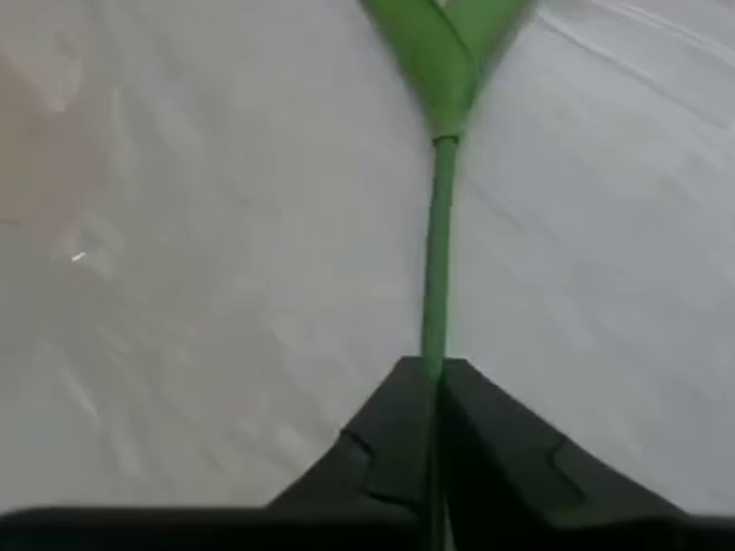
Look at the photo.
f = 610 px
How far back from the lens is the green stem near (436, 311)? No need to be exact. Answer in a sentence.
From where the picture was taken, the green stem near (436, 311) is about 0.12 m away.

I need to know which is nearer the camera, point (553, 64) or point (681, 200). Answer in a sentence.
Of point (553, 64) and point (681, 200), the camera is closer to point (681, 200).

Please give distance of point (568, 460) from point (681, 200). No need to be exact. Answer in a sentence.
The distance from point (568, 460) to point (681, 200) is 0.09 m.

As seen in the photo, which lies farther from the camera: point (307, 233) or point (600, 443)? Answer in a sentence.
In this photo, of point (307, 233) and point (600, 443), the more distant one is point (307, 233).

I need the actual distance from point (600, 443) to point (553, 64), not the on-screen one. No need to be exact. Answer in a sentence.
Going straight from point (600, 443) to point (553, 64) covers 0.11 m.

Can you tell how far point (568, 460) is from the camera? No need to be exact. Answer in a sentence.
The camera is separated from point (568, 460) by 0.07 m.

Looking at this photo, what's the depth of point (495, 239)? No need to be exact. Answer in a sentence.
Point (495, 239) is at a depth of 0.13 m.

